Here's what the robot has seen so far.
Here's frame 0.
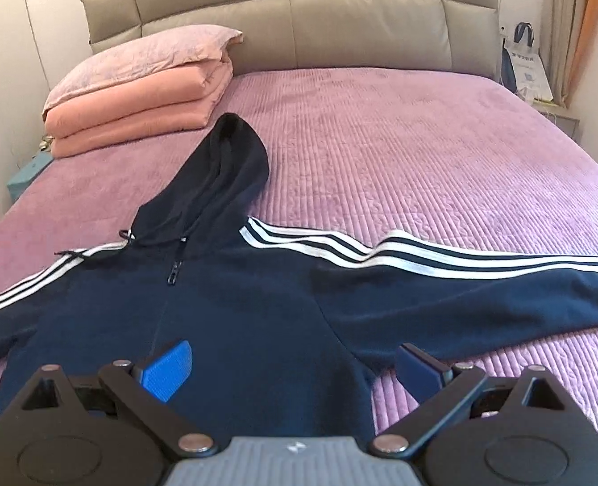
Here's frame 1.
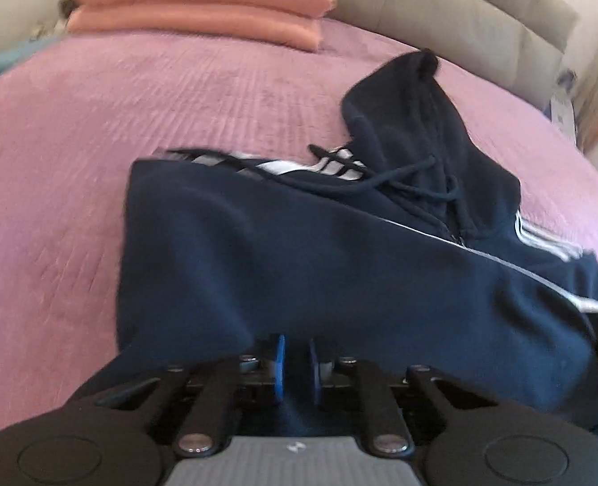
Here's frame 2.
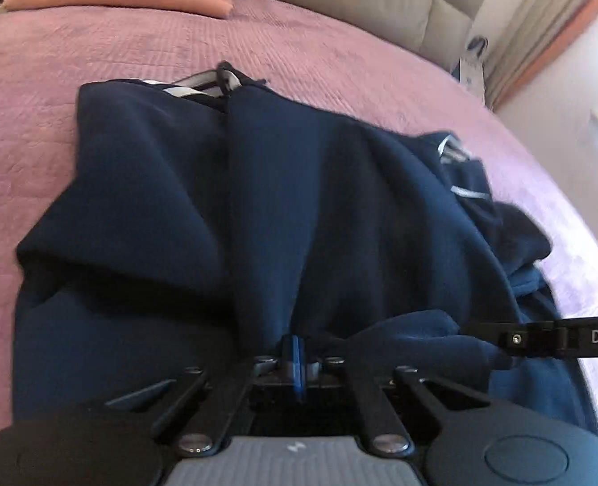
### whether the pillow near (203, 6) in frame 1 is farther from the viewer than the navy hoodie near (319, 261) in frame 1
Yes

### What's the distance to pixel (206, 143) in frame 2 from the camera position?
Looking through the camera, pixel (206, 143) in frame 2 is about 225 millimetres away.

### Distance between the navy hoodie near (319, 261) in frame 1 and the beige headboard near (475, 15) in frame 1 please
distance from the navy hoodie near (319, 261) in frame 1 to the beige headboard near (475, 15) in frame 1 is roughly 1408 millimetres

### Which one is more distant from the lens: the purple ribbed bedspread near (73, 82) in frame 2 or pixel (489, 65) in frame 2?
For the purple ribbed bedspread near (73, 82) in frame 2 versus pixel (489, 65) in frame 2, the deeper object is pixel (489, 65) in frame 2.

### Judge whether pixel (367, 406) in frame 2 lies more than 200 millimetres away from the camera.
No

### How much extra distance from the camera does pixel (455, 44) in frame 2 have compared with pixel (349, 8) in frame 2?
The depth of pixel (455, 44) in frame 2 exceeds that of pixel (349, 8) in frame 2 by 231 millimetres.

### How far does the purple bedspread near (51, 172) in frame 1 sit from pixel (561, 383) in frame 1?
Measured point to point, pixel (561, 383) in frame 1 and the purple bedspread near (51, 172) in frame 1 are 445 millimetres apart.

